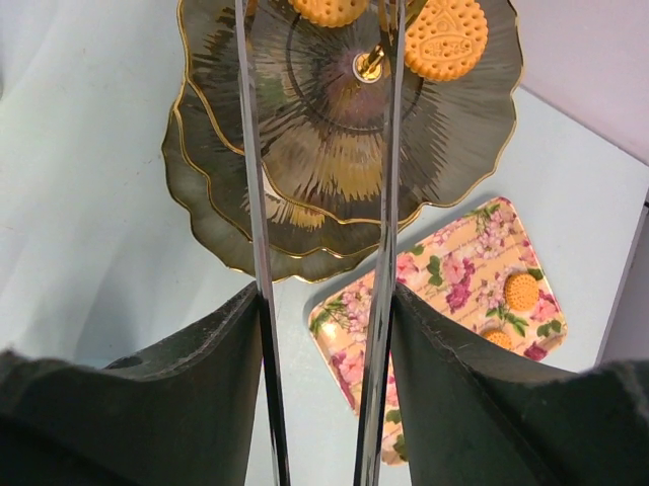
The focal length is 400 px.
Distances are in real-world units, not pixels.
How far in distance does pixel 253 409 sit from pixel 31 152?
0.377m

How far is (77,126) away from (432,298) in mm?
416

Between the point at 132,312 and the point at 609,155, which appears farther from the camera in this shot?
the point at 609,155

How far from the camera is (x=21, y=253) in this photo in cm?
36.4

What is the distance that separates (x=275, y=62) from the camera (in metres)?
0.185

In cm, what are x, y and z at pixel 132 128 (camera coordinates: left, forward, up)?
(19.4, 38.8, 11.6)

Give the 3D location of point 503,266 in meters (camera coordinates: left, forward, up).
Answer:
(-0.220, 0.497, -0.027)

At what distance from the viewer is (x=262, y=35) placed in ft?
0.598

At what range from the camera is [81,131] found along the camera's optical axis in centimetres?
37.7

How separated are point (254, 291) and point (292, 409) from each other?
345mm

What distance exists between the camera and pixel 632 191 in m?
0.557

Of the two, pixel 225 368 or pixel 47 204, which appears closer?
pixel 225 368

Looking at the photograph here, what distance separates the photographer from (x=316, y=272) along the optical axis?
0.407 meters

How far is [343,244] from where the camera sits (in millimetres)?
295

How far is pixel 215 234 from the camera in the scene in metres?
0.382

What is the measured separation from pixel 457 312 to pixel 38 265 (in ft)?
1.469

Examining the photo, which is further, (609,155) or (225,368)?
(609,155)
